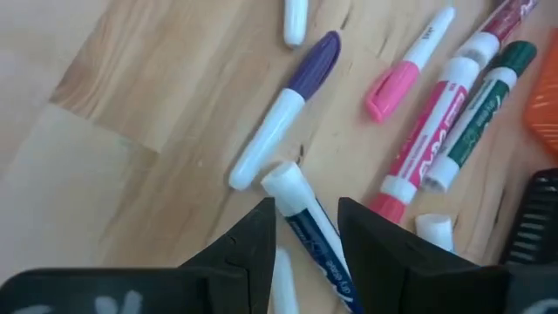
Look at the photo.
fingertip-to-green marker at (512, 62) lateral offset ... Right by 13.6 centimeters.
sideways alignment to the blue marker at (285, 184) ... Left by 0.8 centimeters.
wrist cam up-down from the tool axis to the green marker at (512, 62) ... Up by 5.0 centimeters.
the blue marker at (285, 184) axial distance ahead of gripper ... 1.4 centimeters.
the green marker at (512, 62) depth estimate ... 17.6 centimeters.
